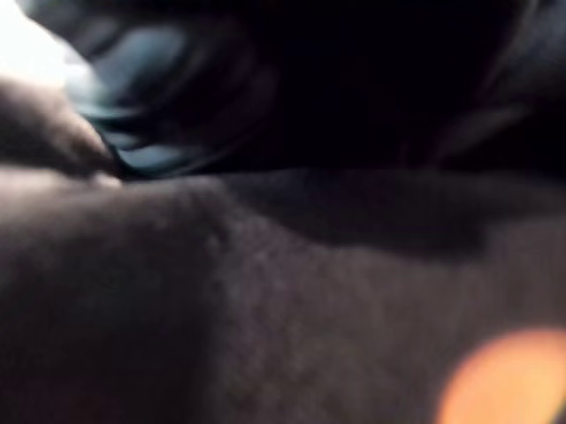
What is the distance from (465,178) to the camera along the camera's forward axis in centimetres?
7.0

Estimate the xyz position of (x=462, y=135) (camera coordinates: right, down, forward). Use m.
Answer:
(0.054, -0.025, 0.078)

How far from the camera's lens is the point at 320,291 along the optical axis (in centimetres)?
5.2

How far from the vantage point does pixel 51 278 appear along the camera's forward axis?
0.067m

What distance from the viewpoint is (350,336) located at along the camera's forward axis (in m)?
0.054

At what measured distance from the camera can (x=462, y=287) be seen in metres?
0.062

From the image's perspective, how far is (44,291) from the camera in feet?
0.174

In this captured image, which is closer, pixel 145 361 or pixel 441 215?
pixel 145 361

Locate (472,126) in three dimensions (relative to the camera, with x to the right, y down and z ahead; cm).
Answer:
(5.7, -2.7, 7.7)

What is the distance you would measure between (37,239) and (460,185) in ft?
0.355

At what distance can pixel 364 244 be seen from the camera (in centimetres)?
6.2

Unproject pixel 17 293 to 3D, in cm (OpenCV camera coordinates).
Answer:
(-4.2, 1.2, 4.7)

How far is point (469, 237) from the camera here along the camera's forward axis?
0.221 feet

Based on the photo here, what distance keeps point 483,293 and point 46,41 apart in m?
0.123

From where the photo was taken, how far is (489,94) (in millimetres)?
74

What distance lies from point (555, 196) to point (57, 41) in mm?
118

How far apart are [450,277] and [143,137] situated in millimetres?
74

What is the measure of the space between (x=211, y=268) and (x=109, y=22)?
0.043 metres

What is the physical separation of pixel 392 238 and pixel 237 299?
3.8cm

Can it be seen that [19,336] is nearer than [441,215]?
Yes
